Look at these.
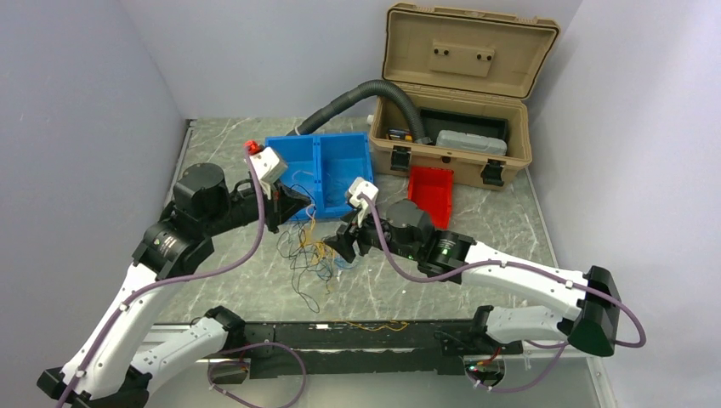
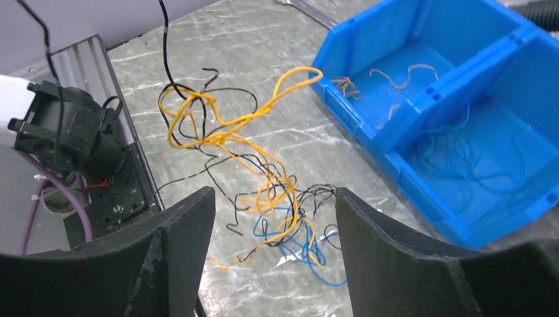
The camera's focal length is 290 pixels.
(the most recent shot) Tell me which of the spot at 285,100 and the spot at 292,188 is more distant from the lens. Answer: The spot at 285,100
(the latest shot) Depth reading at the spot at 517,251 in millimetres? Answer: 38 mm
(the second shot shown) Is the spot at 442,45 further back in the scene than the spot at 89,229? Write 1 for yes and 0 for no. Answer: 1
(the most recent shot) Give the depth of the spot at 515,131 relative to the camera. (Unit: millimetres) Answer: 408 mm
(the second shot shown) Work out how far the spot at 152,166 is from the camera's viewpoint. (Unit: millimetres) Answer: 436 mm
